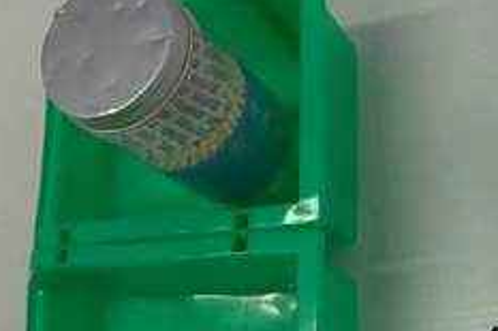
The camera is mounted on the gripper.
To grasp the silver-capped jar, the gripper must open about 5.4 cm.
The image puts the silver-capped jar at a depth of 29.3 cm.
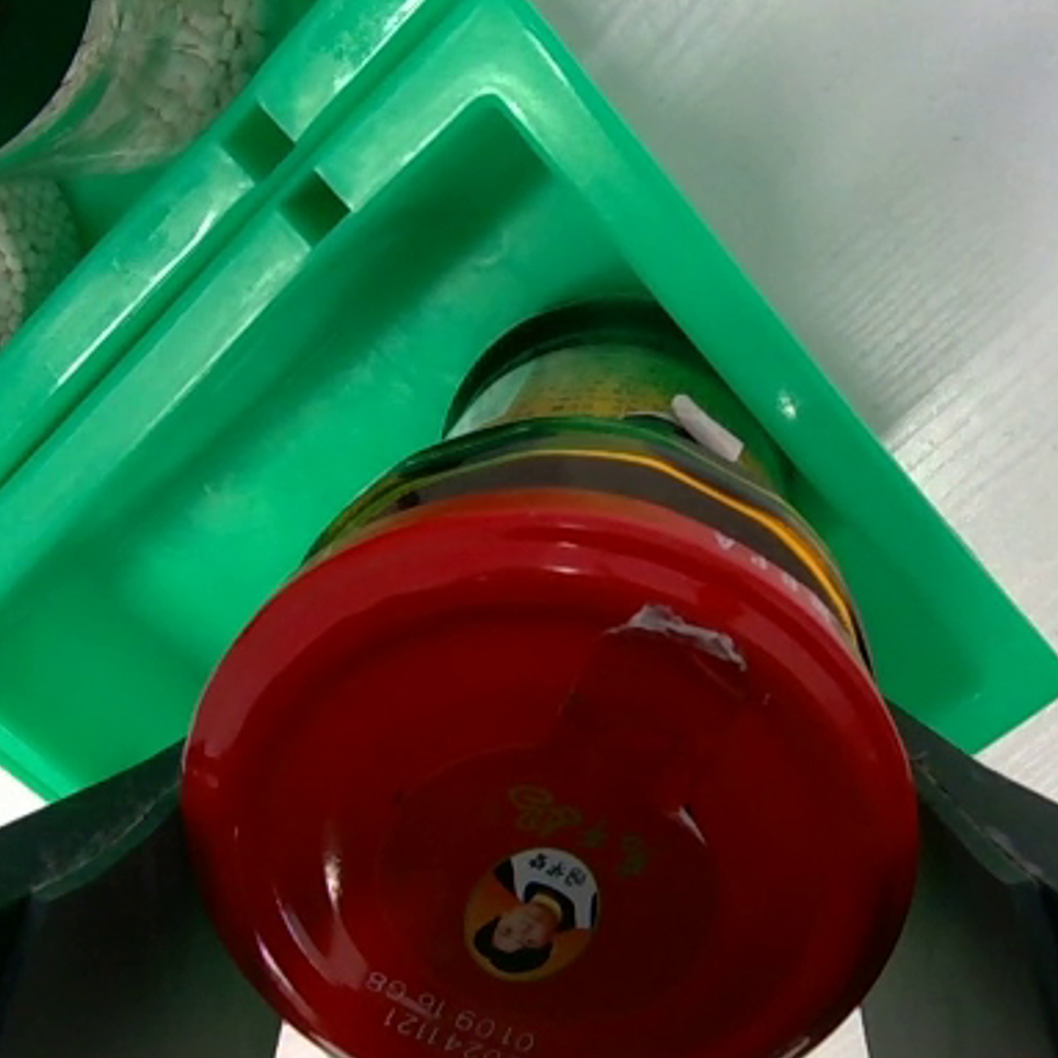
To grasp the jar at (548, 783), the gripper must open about 6.3 cm.
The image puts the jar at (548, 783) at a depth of 9.1 cm.
